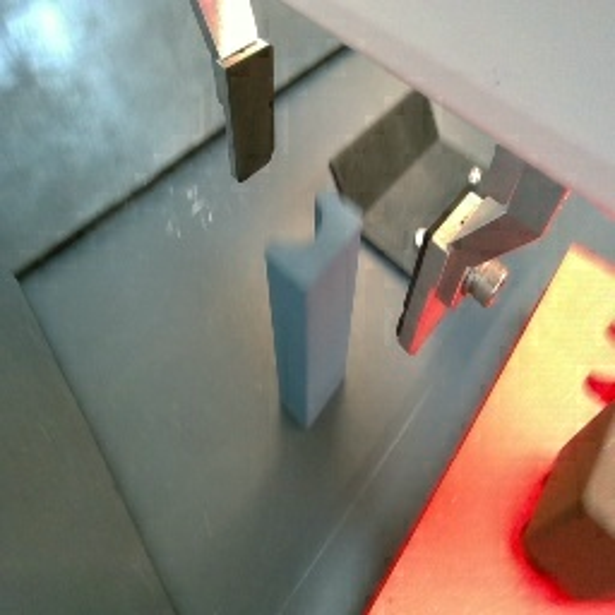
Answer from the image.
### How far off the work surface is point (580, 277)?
approximately 2.0 inches

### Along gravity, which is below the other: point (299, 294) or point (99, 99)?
point (99, 99)

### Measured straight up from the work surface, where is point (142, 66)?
approximately 2.1 inches

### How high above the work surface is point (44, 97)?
approximately 2.4 inches

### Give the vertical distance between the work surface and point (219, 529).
approximately 0.0 inches

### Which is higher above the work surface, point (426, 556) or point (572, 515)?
point (572, 515)

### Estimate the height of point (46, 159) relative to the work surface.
approximately 1.6 inches

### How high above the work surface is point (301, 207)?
approximately 0.0 inches

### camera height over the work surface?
approximately 8.3 inches

